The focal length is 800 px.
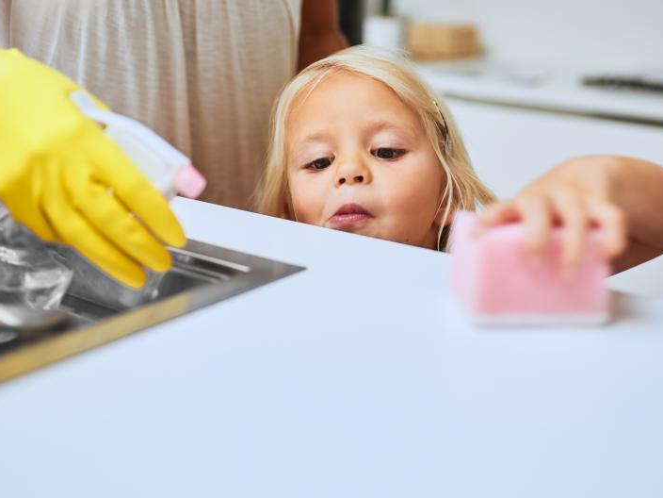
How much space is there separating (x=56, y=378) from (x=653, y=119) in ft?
6.30

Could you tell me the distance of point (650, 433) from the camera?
0.47 metres

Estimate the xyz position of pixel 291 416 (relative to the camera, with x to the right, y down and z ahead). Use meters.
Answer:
(-0.02, 0.10, 0.46)

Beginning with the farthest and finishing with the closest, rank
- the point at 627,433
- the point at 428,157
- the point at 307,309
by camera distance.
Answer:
the point at 428,157, the point at 307,309, the point at 627,433

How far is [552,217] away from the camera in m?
0.59

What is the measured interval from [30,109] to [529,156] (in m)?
1.76

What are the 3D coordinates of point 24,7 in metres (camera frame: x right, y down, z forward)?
(-0.48, -0.37, 1.23)

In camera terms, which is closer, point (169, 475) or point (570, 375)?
point (169, 475)

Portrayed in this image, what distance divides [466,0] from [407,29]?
0.27m

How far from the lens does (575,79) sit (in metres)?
2.49

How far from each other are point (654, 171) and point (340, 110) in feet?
1.68

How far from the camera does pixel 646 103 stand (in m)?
2.11

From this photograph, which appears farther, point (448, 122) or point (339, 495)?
point (448, 122)

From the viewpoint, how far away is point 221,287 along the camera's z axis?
0.65 m

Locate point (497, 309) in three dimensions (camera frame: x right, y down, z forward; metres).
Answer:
(0.12, 0.04, 0.58)

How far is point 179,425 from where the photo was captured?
45 centimetres

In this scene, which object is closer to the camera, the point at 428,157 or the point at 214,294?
the point at 214,294

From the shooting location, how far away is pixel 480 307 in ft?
1.89

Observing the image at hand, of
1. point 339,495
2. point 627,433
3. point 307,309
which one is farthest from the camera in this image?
point 307,309

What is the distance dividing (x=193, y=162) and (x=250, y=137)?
0.12m

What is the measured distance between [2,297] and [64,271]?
65 mm

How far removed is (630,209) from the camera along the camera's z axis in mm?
779

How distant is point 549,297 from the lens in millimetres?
583
